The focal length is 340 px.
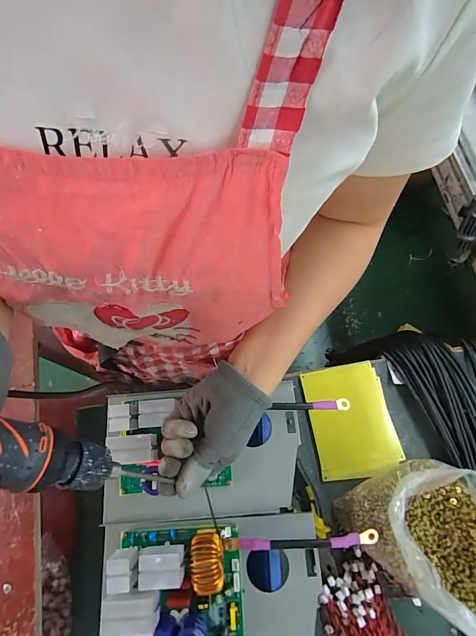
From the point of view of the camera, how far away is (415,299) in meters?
1.361

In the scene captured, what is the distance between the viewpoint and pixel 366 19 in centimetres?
14.9

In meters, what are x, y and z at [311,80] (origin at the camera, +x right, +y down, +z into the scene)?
(0.034, -0.112, 0.163)

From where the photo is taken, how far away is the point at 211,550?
0.394 m

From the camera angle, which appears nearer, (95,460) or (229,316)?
(95,460)

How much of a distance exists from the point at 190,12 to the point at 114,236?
0.380 feet

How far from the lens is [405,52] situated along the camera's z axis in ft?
0.514

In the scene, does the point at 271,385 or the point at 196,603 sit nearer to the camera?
the point at 271,385

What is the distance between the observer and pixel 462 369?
0.589m

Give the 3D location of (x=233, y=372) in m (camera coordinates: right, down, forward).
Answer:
(-0.005, 0.052, 0.329)

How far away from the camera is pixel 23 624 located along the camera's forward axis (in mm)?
429

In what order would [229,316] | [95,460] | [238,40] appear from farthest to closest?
1. [229,316]
2. [95,460]
3. [238,40]

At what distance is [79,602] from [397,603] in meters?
0.453

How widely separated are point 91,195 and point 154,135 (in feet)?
0.160

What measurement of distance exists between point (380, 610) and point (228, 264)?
1.748ft

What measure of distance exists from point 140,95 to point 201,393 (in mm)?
250

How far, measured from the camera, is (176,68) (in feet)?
0.519

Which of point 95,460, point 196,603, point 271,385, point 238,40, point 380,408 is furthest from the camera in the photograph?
point 380,408

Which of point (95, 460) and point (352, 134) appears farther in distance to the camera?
point (95, 460)

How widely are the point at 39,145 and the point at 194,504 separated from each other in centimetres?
43.4

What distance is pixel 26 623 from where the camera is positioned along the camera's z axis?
42.9 cm

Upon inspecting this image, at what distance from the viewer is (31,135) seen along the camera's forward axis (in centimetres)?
17.7

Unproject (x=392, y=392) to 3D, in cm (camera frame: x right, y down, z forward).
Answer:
(25.8, 12.7, 58.4)
